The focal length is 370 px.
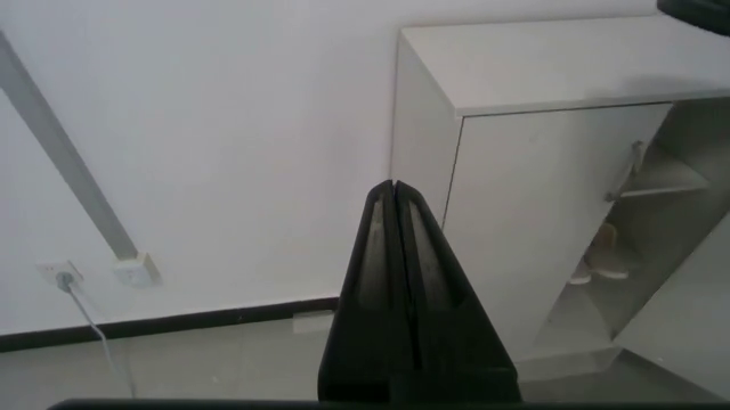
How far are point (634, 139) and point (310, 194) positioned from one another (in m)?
0.549

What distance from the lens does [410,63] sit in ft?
1.737

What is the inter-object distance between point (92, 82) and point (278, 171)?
321 mm

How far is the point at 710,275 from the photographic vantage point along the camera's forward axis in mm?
661

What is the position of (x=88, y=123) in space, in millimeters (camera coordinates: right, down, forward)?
(-455, -144, 613)

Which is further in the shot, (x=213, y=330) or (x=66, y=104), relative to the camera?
(x=213, y=330)

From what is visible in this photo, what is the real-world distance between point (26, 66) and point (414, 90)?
0.570 metres

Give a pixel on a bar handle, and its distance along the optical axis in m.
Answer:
(632,171), 0.456 m

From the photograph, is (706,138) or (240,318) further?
(240,318)

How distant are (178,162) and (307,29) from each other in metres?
0.336

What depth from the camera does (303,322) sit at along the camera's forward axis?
40.81 inches

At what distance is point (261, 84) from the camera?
2.012 ft

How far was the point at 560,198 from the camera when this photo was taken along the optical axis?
1.553 feet

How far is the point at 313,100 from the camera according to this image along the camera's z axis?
2.111 feet

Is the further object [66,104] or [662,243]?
[662,243]

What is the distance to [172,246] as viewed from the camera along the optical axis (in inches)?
32.17

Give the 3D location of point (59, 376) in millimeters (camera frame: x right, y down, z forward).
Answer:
(-765, 418, 937)

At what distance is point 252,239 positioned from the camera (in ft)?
2.755
